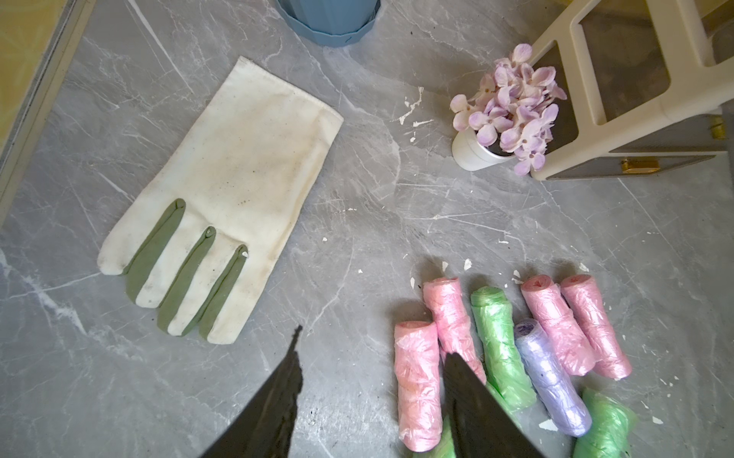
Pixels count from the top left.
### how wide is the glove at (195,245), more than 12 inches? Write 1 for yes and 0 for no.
0

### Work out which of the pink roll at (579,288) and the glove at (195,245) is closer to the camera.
Pretty sure it's the glove.

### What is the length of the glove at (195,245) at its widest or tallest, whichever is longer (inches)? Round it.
10 inches, roughly.

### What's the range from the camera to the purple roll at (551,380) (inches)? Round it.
10 inches from the camera.

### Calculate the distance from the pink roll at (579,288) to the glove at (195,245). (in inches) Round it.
Around 16 inches, point to point.

